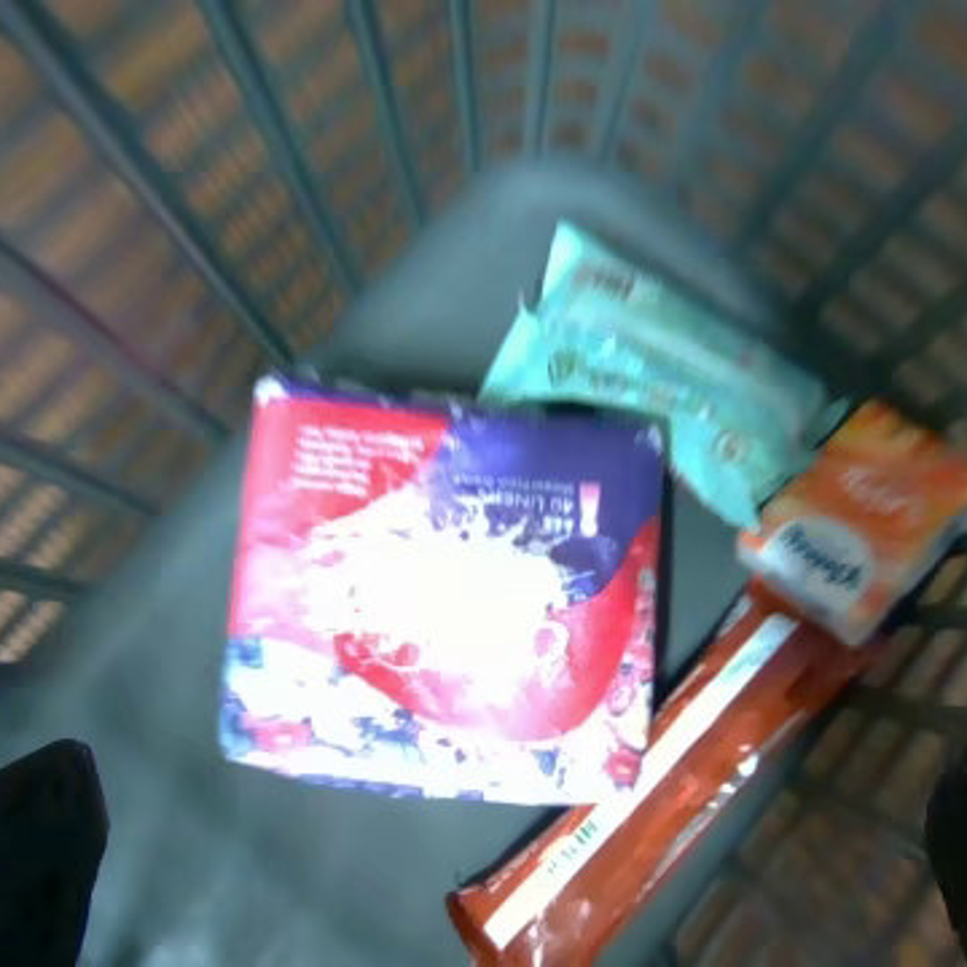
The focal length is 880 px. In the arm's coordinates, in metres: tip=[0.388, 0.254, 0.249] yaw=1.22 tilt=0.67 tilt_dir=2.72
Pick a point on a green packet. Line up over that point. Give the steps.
Green packet: pixel (621, 347)
Spot straight below the gripper: (472, 716)
Offset right in the image ≈ 0.050 m
Offset up in the image ≈ 0.124 m
Image right, in the arm's axes = (cos(yaw), sin(yaw)) = (cos(1.22), sin(1.22)) = (0.344, 0.939)
Image up, in the arm's axes = (-sin(yaw), cos(yaw)) = (-0.939, 0.344)
Move = offset right × image right + offset up × image up = 0.050 × (0.344, 0.939) + 0.124 × (-0.939, 0.344) = (-0.099, 0.090) m
Goal = tip + move = (0.388, 0.254) + (-0.099, 0.090) = (0.289, 0.344) m
Length of the move = √((-0.099)² + 0.090²) = 0.134 m
Lined up before moving (within 0.02 m)? 0.134 ≥ 0.02, so no
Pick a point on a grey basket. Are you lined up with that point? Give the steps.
Grey basket: pixel (25, 213)
Spot straight below the gripper: (472, 716)
Offset right in the image ≈ -0.097 m
Offset up in the image ≈ 0.104 m
Image right, in the arm's axes = (cos(yaw), sin(yaw)) = (cos(1.22), sin(1.22)) = (0.344, 0.939)
Image up, in the arm's axes = (-sin(yaw), cos(yaw)) = (-0.939, 0.344)
Move = offset right × image right + offset up × image up = -0.097 × (0.344, 0.939) + 0.104 × (-0.939, 0.344) = (-0.131, -0.055) m
Goal = tip + move = (0.388, 0.254) + (-0.131, -0.055) = (0.257, 0.199) m
Length of the move = √((-0.131)² + (-0.055)²) = 0.142 m
Lined up (within 0.02 m)? 0.142 ≥ 0.02, so no
